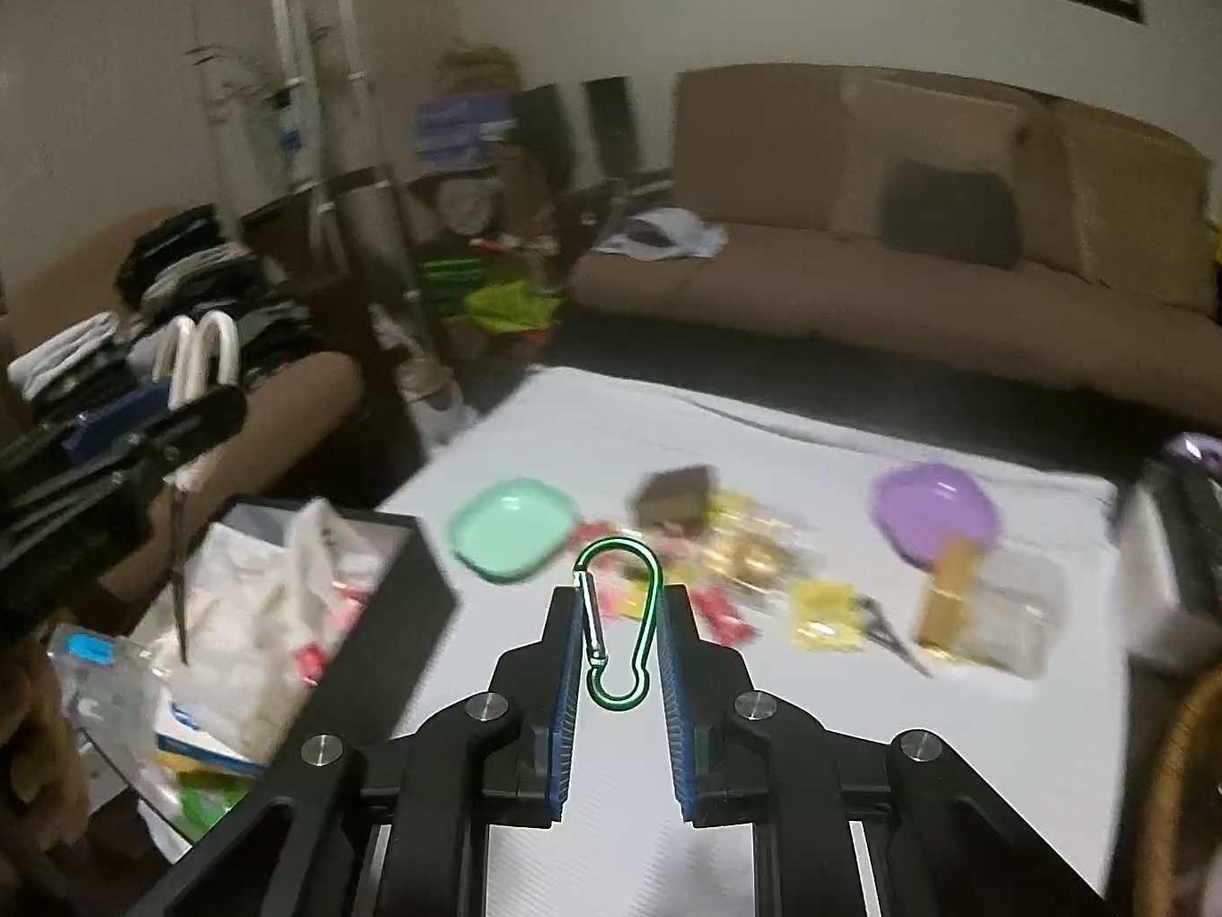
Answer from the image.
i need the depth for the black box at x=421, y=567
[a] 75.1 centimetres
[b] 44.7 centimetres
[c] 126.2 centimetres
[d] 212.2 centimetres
b

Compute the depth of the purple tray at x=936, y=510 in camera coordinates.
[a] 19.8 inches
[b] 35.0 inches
a

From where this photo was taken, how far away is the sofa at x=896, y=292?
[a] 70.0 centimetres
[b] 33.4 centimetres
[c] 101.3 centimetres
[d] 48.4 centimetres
c

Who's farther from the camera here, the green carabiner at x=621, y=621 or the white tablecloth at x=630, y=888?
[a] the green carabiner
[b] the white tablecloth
a

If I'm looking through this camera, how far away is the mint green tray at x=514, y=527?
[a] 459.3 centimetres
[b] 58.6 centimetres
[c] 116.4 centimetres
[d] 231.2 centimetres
b

